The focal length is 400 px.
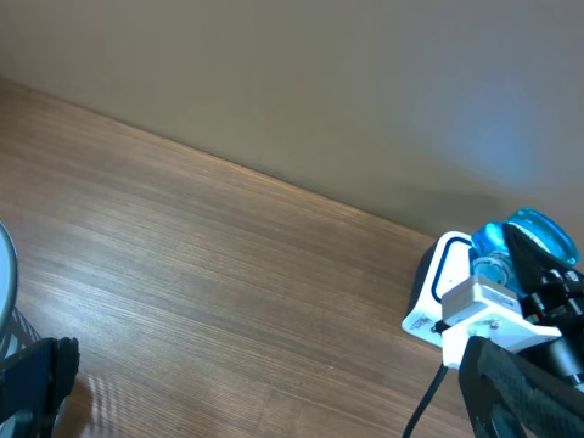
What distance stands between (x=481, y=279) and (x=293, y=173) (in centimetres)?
34.1

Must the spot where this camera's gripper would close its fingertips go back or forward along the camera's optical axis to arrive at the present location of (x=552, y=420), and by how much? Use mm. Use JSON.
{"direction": "back", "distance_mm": 26}

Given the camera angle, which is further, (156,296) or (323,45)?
(156,296)

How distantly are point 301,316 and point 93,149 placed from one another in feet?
1.312

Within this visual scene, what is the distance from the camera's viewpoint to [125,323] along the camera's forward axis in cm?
45.7

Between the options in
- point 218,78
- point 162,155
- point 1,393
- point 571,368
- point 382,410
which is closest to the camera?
point 1,393

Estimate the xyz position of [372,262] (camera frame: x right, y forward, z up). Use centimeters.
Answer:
(11.1, 55.6, -6.0)

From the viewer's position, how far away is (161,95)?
552 mm

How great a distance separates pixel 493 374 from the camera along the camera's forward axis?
3.35 inches

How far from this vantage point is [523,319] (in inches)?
11.40

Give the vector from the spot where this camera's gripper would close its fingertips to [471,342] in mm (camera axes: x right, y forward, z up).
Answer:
(50, 0, 5)

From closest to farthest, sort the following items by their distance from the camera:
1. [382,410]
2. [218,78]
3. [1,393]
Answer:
[1,393], [382,410], [218,78]

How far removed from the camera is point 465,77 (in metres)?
0.401

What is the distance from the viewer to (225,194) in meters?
0.578

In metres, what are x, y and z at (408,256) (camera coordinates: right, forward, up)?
(0.163, 0.572, -0.053)

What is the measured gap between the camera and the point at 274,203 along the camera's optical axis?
0.582 metres

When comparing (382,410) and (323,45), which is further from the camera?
(382,410)

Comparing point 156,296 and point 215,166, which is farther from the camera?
point 215,166

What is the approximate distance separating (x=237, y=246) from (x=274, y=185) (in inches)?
4.66

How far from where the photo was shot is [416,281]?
1.718 ft

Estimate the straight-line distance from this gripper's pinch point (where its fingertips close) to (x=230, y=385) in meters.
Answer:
0.384

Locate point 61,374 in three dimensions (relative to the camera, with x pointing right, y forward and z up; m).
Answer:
(-0.055, 0.090, -0.037)

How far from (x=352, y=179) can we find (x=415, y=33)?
22.1 cm

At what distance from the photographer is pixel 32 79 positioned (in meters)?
0.612

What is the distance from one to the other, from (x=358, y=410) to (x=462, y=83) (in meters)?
0.369

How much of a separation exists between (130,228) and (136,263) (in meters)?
0.055

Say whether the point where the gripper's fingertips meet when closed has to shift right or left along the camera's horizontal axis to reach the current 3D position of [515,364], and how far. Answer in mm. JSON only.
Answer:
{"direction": "right", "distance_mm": 52}
